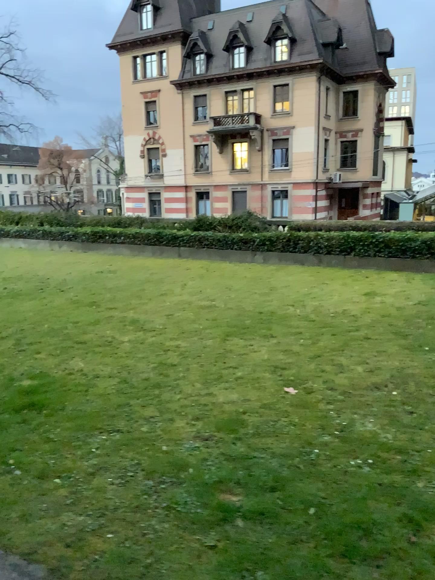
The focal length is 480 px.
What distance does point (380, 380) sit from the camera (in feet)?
12.5

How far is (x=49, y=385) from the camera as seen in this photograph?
389cm

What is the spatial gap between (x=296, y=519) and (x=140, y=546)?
0.72 meters

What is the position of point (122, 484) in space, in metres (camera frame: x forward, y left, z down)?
(2.57, 0.50, 1.07)

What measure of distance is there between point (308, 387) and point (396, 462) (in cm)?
110

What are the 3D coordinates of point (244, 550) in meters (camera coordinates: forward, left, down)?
(2.07, -0.12, 1.15)

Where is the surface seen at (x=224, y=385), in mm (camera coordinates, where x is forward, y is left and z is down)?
(3852, -62, 811)

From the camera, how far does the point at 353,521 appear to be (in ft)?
7.29

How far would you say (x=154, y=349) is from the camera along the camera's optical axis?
470cm

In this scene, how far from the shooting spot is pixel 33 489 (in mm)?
2539

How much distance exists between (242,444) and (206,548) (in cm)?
89

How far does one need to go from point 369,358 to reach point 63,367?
2.72 metres

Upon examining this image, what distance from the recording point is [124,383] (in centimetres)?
393

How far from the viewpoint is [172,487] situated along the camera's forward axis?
2541 mm

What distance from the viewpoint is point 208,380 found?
3.95 m

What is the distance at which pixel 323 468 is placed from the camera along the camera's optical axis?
8.73 ft
